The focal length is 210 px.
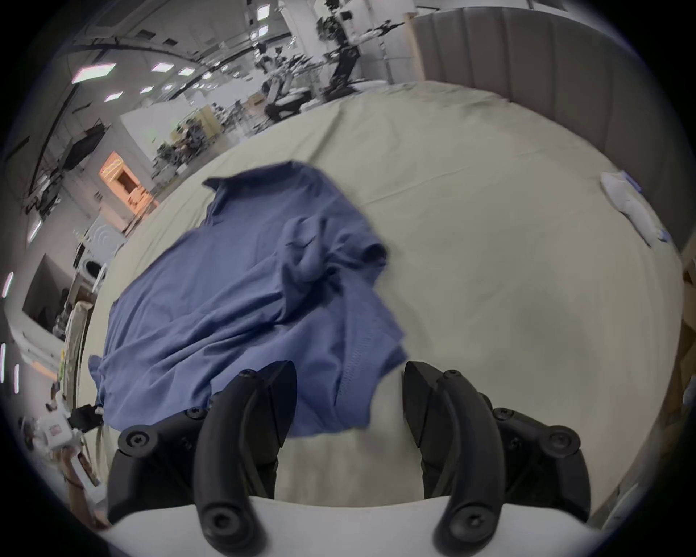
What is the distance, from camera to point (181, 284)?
0.718 ft

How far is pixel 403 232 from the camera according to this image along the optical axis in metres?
0.17

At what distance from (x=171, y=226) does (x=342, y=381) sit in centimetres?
54.1

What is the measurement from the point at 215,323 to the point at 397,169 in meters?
0.25

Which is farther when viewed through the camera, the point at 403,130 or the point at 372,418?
the point at 403,130

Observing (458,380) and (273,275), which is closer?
(458,380)

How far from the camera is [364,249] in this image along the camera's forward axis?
0.504 feet

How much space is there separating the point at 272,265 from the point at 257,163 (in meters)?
0.34

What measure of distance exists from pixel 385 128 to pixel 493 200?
252mm

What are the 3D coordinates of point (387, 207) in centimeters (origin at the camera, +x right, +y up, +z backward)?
(3.8, 6.8, -18.7)

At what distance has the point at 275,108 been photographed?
2.52m

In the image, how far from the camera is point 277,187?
0.25m

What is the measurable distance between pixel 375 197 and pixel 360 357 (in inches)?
6.11

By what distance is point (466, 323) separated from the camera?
0.374 ft

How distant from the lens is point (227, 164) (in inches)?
19.08

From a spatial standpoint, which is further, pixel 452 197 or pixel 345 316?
pixel 452 197

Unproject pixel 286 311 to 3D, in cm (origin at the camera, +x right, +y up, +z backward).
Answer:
(-4.5, -2.4, -14.6)

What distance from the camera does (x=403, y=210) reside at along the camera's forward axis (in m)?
0.18

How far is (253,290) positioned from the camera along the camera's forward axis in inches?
6.74

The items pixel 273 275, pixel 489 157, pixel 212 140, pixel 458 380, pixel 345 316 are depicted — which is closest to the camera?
pixel 458 380

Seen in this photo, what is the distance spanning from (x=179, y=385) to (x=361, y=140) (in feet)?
1.35

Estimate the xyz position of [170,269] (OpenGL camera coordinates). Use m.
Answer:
(-0.283, 0.016, -0.251)

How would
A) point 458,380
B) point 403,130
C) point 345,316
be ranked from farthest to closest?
point 403,130
point 345,316
point 458,380
